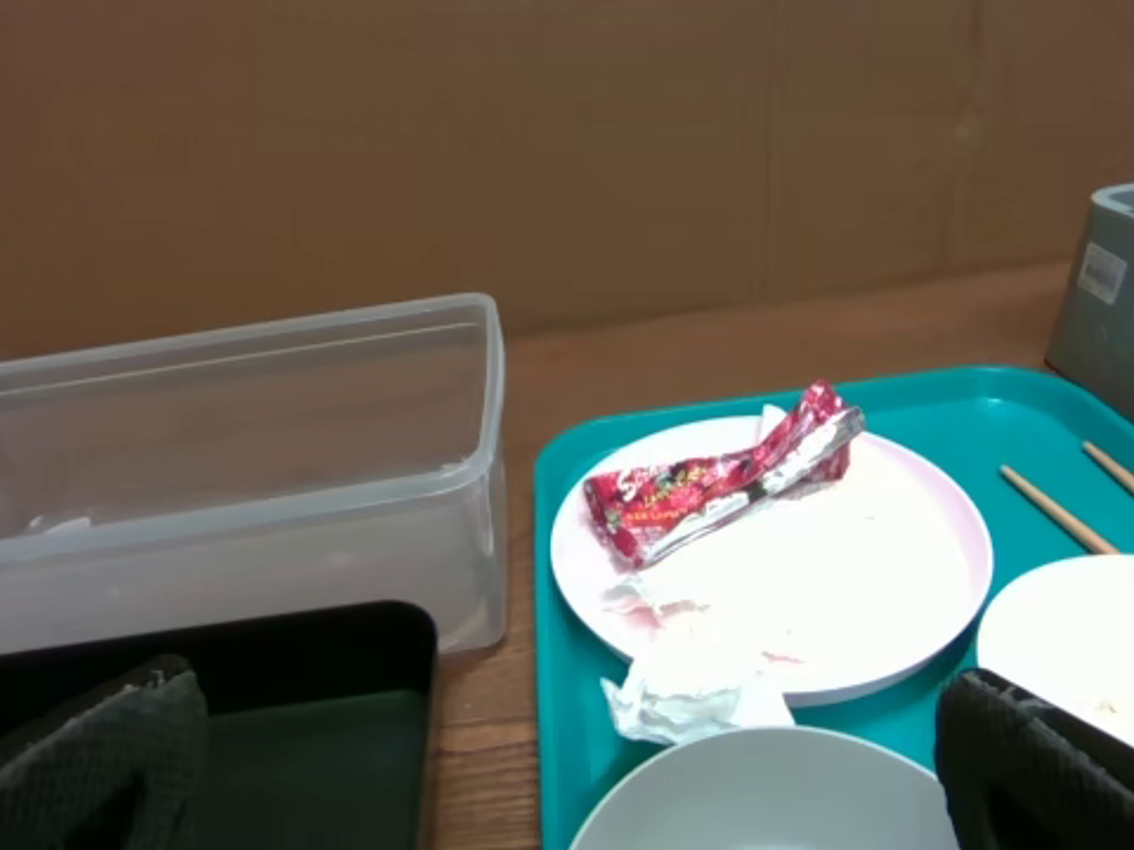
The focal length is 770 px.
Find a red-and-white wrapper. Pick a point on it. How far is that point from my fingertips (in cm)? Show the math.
Where the fingertips would meet: pixel (565, 700), depth ≈ 9.5 cm
Red-and-white wrapper: pixel (657, 506), depth ≈ 34.9 cm
Forward = object depth - fingertip depth = 34.9 - 9.5 = 25.4 cm
Right of the fingertips ≈ 3.9 cm
Down from the fingertips ≈ 0.2 cm
Straight-line distance = sqrt(forward^2 + right^2 + down^2) = sqrt(25.4^2 + 3.9^2 + 0.2^2) = 25.7 cm
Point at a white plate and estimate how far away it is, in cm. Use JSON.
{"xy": [884, 539], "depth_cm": 34.5}
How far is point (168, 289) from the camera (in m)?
0.606
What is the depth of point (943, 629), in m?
0.290
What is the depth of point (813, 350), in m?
0.537
